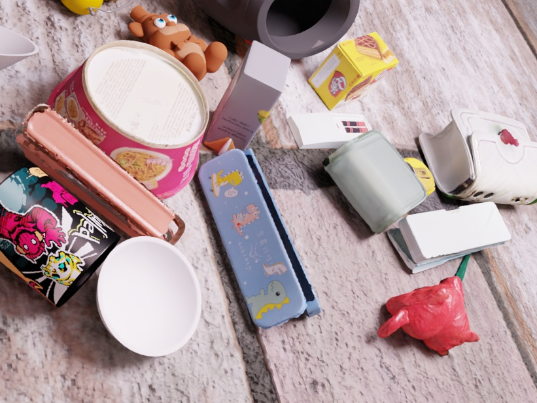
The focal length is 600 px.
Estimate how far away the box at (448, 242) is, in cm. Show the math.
Endpoints: (395, 250), (500, 214)
True size ≈ 15.7 cm
Size in the image = √((500 - 395)² + (250 - 214)²) = 111 px
Depth = focal length × true size / size in the image = 600 × 15.7 / 111 = 84.9 cm
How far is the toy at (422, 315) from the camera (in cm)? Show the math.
Endpoints: (377, 335), (464, 305)
True size ≈ 11.1 cm
Size in the image = √((464 - 377)² + (335 - 305)²) = 92 px
Depth = focal length × true size / size in the image = 600 × 11.1 / 92 = 72.4 cm
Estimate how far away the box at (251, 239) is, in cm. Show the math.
Endpoints: (217, 155), (289, 320)
True size ≈ 20.5 cm
Size in the image = √((289 - 217)² + (320 - 155)²) = 180 px
Depth = focal length × true size / size in the image = 600 × 20.5 / 180 = 68.3 cm
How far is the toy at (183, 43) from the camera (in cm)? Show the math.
Endpoints: (133, 8), (219, 68)
True size ≈ 13.1 cm
Size in the image = √((219 - 133)² + (68 - 8)²) = 105 px
Depth = focal length × true size / size in the image = 600 × 13.1 / 105 = 74.9 cm
